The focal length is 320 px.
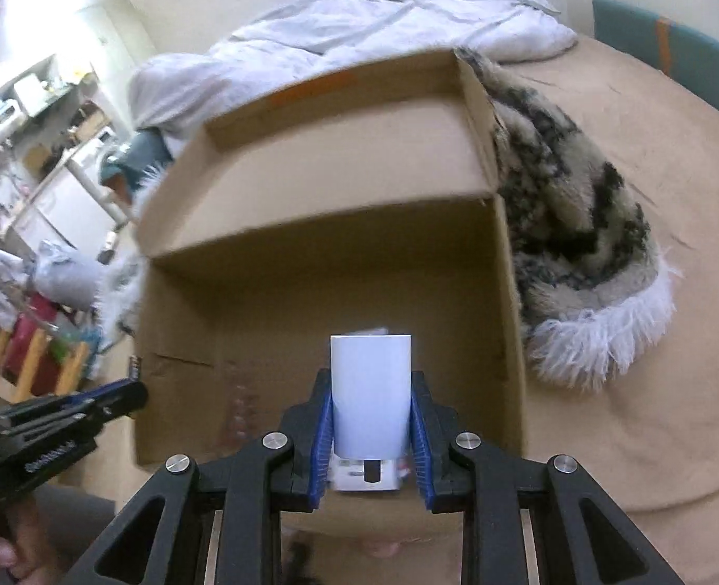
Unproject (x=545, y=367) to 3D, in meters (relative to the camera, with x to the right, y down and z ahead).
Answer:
(0.136, 0.055, 0.203)

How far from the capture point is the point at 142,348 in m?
0.226

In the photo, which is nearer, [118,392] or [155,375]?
[118,392]

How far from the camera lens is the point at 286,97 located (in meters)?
0.287

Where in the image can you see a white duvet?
(384, 20)

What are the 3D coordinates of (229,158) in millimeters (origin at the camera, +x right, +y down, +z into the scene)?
(-144, -147, 313)

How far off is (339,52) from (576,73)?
0.650 metres

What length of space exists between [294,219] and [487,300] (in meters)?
0.158

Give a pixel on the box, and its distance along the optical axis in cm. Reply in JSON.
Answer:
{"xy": [323, 275], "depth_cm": 28.6}

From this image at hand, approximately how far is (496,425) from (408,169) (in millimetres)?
191

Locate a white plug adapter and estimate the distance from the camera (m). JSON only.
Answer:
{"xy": [372, 392], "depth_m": 0.099}

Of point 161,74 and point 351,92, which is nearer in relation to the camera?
point 351,92

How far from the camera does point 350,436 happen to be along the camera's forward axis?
9.7 cm

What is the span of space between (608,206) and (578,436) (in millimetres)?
186

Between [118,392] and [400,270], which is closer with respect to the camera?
[118,392]

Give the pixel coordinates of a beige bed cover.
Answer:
(663, 380)

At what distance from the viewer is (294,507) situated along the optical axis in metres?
0.063

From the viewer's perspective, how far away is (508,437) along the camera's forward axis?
162mm

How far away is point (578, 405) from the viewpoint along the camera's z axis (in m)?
0.200

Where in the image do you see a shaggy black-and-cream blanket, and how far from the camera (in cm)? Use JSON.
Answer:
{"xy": [573, 229], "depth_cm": 22.1}

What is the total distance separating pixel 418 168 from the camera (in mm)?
189

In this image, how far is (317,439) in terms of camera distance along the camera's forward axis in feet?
0.264
